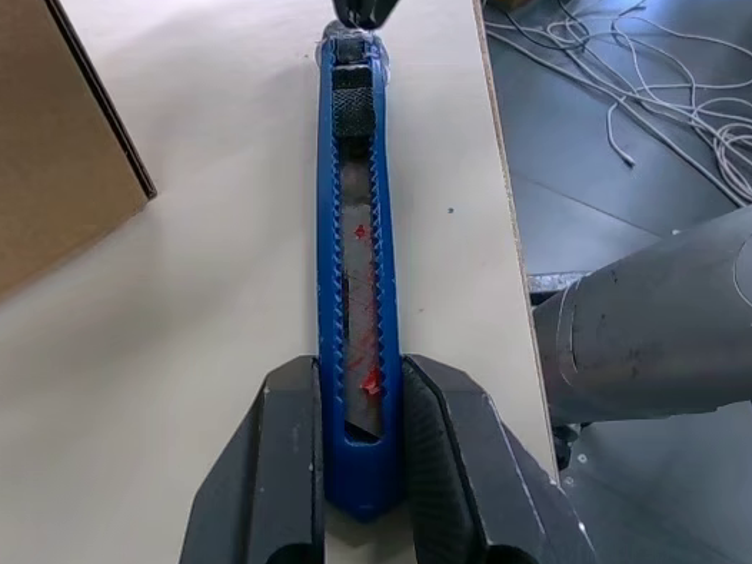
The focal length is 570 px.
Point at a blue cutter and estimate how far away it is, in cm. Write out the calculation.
Pixel: (355, 269)
Endpoints: (318, 259), (393, 256)
Span in the image = sqrt((393 - 318)^2 + (259 - 256)^2) = 75 px
Actual span: about 1.4 cm
Distance = focal length * actual span / span in the image = 570 * 1.4 / 75 = 10.6 cm
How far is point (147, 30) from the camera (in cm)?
16.5
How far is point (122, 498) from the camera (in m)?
0.096
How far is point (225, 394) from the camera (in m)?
0.104
